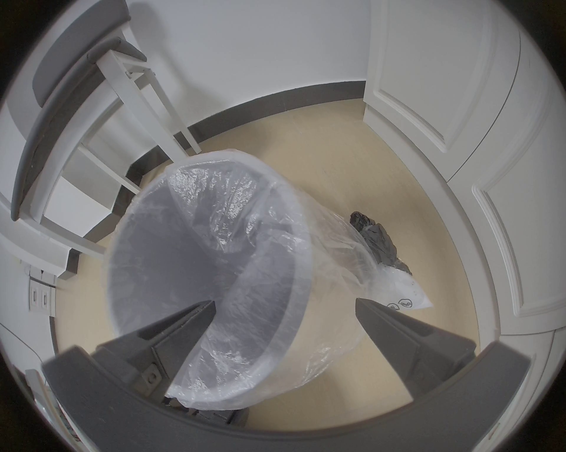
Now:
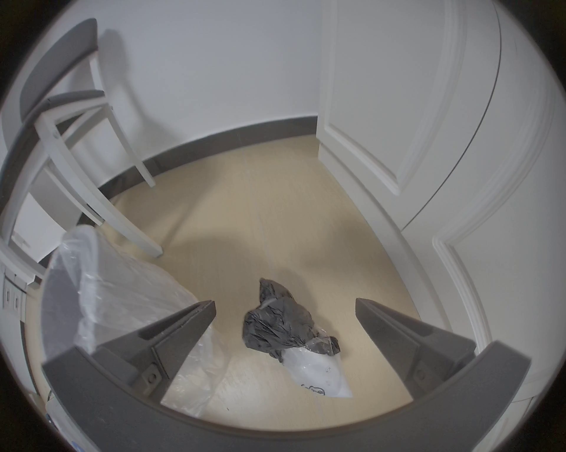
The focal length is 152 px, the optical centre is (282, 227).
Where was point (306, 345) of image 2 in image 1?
[394, 264]
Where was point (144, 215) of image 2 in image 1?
hidden
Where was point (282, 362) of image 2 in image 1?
[370, 285]
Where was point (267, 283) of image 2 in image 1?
[361, 215]
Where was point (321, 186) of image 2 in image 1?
[372, 145]
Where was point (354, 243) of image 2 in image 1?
[407, 194]
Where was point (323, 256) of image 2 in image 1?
[385, 202]
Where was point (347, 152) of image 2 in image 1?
[398, 116]
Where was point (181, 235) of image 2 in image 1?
hidden
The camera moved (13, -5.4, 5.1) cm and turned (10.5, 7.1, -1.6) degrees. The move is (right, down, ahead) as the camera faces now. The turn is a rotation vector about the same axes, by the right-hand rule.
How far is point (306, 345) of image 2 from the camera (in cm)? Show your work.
In image 1: (394, 264)
Lens distortion: too large to triangulate
Estimated depth ≈ 17.8 cm
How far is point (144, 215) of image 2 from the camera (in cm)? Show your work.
In image 1: hidden, so can't triangulate
Estimated depth ≈ 42.8 cm
